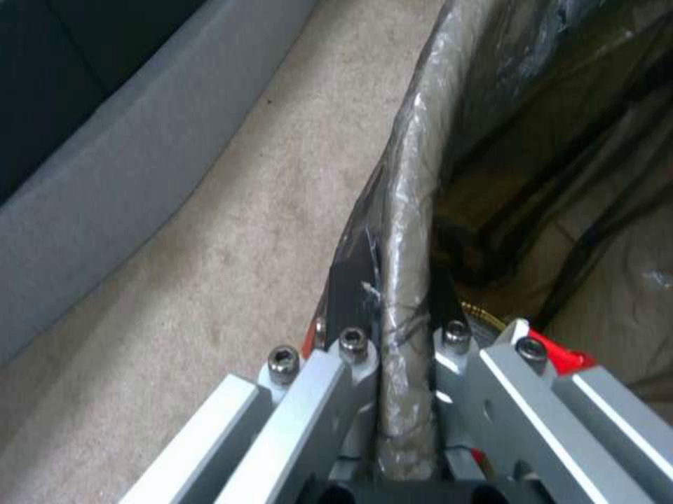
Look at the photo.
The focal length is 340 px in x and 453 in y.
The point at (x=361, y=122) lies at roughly 0.702m from the camera.
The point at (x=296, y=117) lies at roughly 0.740m from the camera.
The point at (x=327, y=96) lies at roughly 0.752m from the camera.
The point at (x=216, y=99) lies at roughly 0.661m from the camera.
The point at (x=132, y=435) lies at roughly 0.512m from the camera.
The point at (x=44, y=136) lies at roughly 0.451m from the camera.
